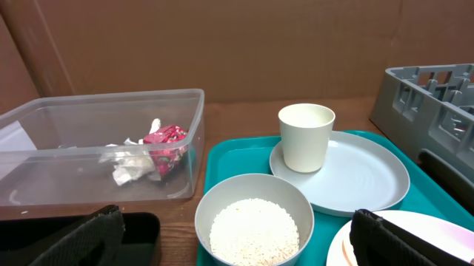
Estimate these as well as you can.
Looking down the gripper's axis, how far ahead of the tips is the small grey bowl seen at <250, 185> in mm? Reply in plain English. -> Roughly 170mm ahead of the tips.
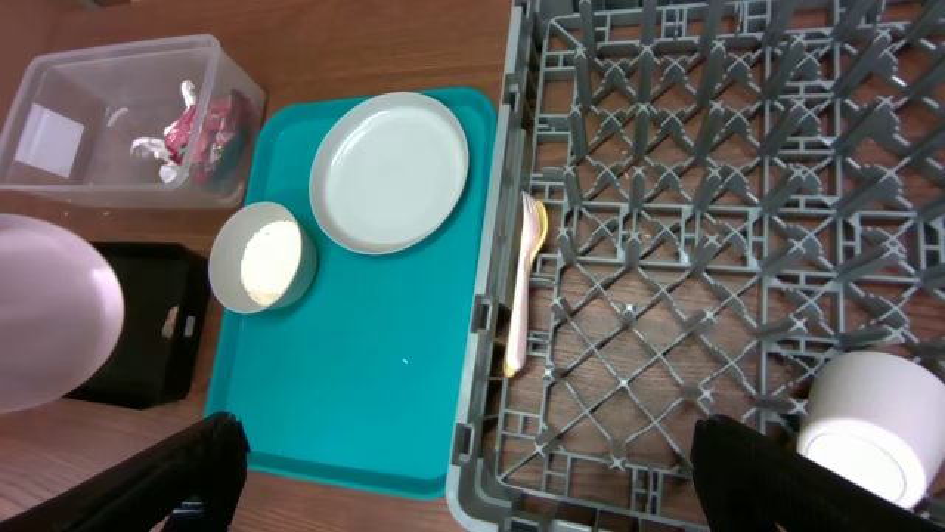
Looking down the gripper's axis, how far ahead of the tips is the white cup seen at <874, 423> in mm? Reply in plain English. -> Roughly 129mm ahead of the tips.
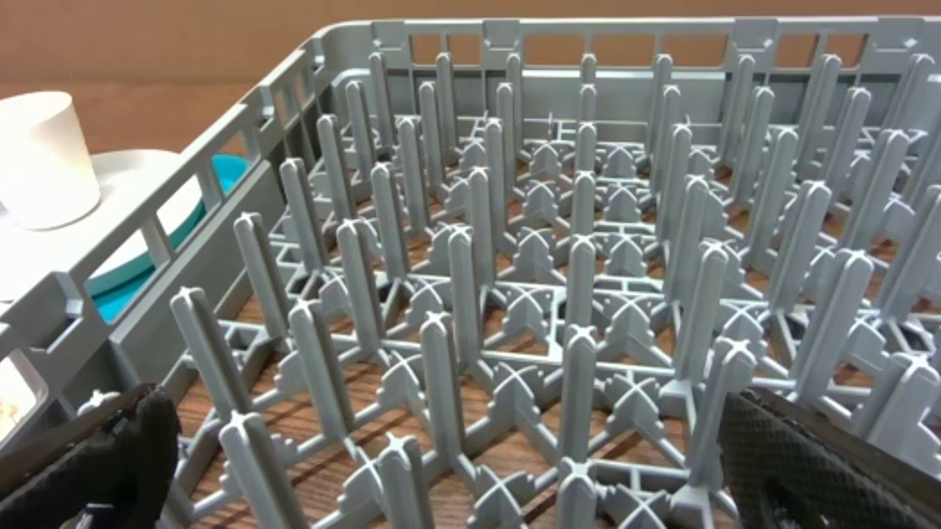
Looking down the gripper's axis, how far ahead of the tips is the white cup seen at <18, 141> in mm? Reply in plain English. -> Roughly 298mm ahead of the tips.
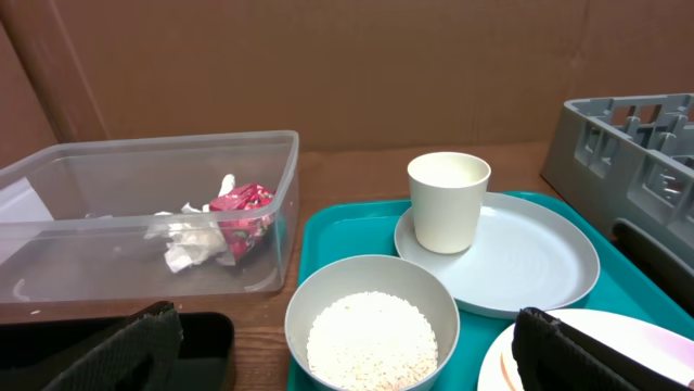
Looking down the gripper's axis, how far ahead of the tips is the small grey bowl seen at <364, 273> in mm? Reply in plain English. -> Roughly 170mm ahead of the tips.
